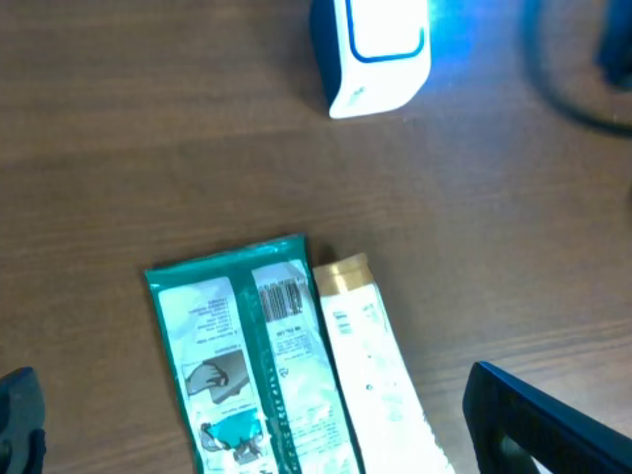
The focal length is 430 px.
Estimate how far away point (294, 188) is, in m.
0.404
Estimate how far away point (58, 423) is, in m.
0.333
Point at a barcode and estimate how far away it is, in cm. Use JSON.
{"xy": [279, 295], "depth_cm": 37.3}
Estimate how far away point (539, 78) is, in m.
0.489
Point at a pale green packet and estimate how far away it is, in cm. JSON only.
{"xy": [236, 307], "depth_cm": 36.2}
